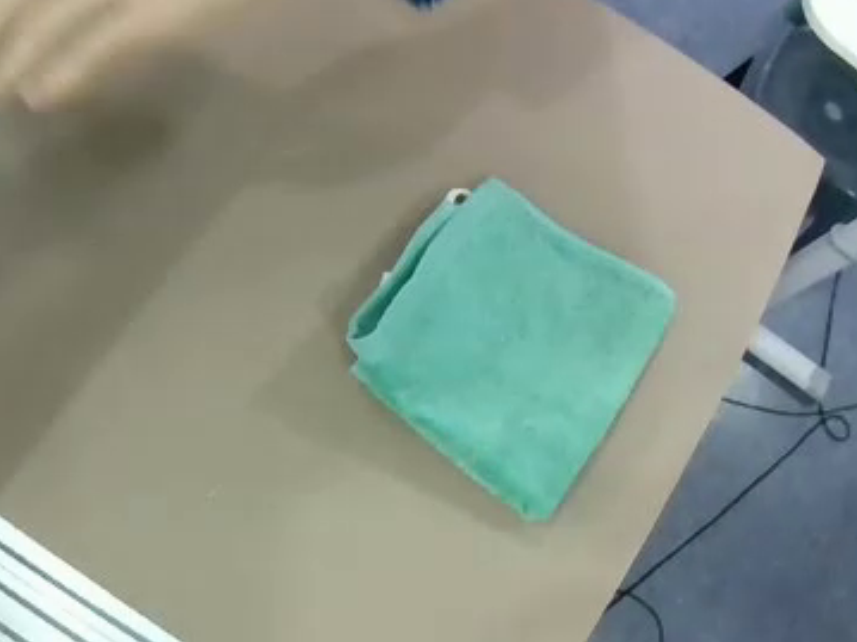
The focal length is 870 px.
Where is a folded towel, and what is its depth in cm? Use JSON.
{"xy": [512, 344], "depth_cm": 57.0}
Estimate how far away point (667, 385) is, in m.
0.60
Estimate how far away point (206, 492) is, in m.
0.58
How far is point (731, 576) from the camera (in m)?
1.47
